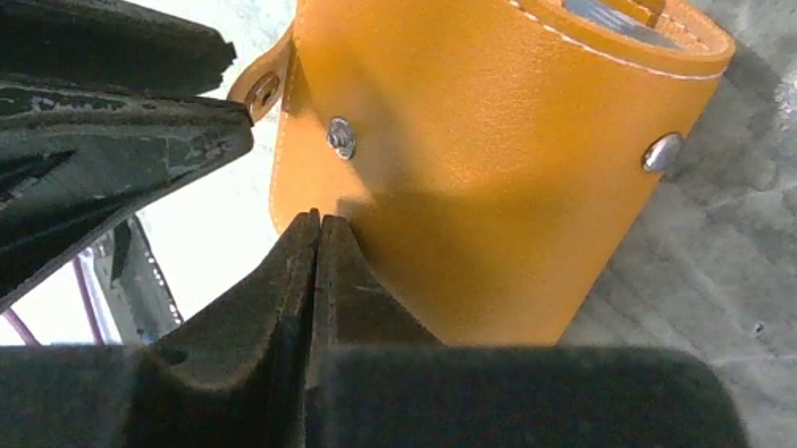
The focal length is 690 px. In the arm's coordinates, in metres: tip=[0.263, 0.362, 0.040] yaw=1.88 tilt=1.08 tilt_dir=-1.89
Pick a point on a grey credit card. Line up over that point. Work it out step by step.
Grey credit card: pixel (590, 11)
Spot straight below the gripper: (424, 199)
Error right in the picture ≈ 0.053 m
Error up in the picture ≈ 0.052 m
Picture right, in the arm's axes = (cos(yaw), sin(yaw)) = (cos(1.88), sin(1.88)) = (-0.304, 0.953)
Picture up, in the arm's axes = (-sin(yaw), cos(yaw)) = (-0.953, -0.304)
Move = error right × picture right + error up × picture up = 0.053 × (-0.304, 0.953) + 0.052 × (-0.953, -0.304) = (-0.066, 0.035) m
Target = tip + move = (0.263, 0.362) + (-0.066, 0.035) = (0.197, 0.397) m
Length of the move = √((-0.066)² + 0.035²) = 0.075 m
Lined up already (within 0.02 m)? 0.075 ≥ 0.02, so no
